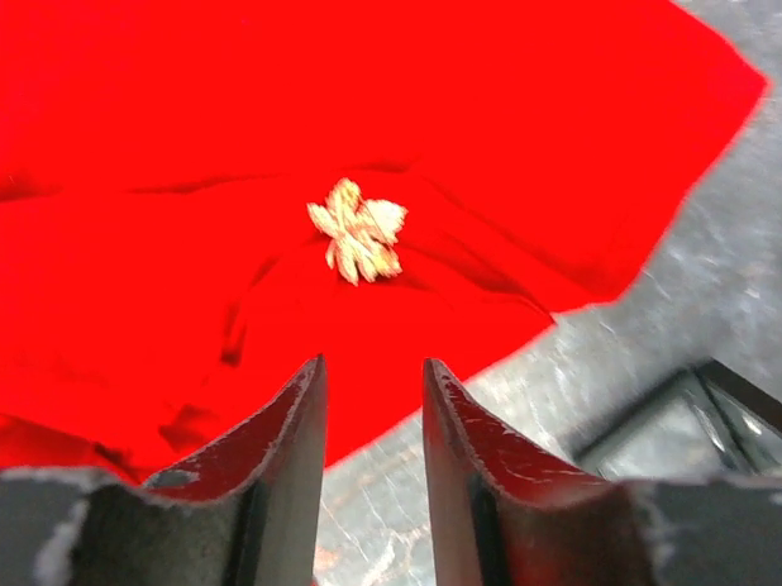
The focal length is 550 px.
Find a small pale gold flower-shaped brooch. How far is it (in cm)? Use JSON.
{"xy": [356, 230], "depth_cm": 21.2}
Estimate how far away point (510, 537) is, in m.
0.049
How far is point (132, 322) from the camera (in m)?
0.189
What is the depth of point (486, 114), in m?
0.221
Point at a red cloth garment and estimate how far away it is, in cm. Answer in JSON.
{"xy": [90, 255], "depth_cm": 18.7}
